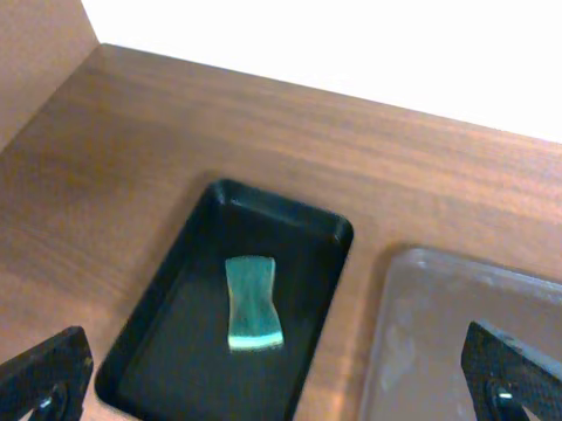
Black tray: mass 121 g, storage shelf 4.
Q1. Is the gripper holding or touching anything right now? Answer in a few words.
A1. No, nothing.

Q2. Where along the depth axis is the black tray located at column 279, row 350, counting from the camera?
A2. It's 0.404 metres away.

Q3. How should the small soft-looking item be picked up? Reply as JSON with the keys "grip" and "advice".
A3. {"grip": "gentle", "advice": "Close the fingers across its narrow middle and lift straight up."}

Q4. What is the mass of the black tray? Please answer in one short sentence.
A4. The black tray has a mass of 121 g.

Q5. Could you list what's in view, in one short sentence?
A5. There is a small green item in a black tray, a grey tray, a brown wood-grain surface and two dark gripper fingers.

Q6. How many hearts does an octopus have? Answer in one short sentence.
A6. An octopus has three hearts.

